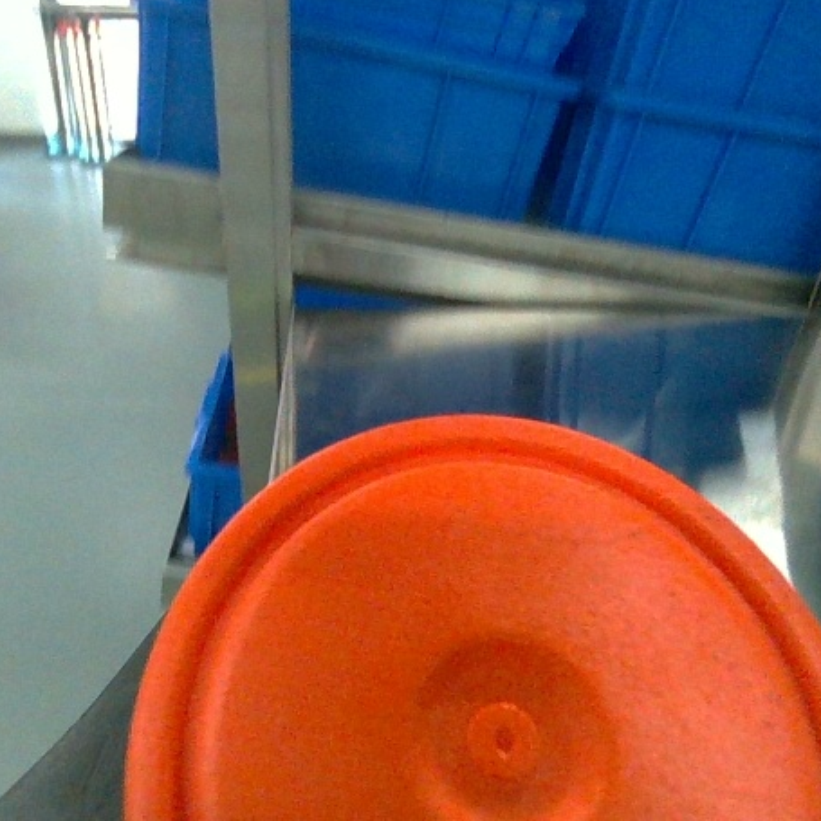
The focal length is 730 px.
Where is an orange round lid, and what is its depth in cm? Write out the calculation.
Pixel: (498, 641)
Endpoints: (165, 618), (814, 618)
Size in pixels = 814 − 165 = 649 px
Actual size ≈ 6.8 cm
Distance = focal length × actual size / size in pixels = 730 × 6.8 / 649 = 7.6 cm
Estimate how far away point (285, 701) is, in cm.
7.4
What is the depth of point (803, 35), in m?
0.695
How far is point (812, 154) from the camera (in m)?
0.747
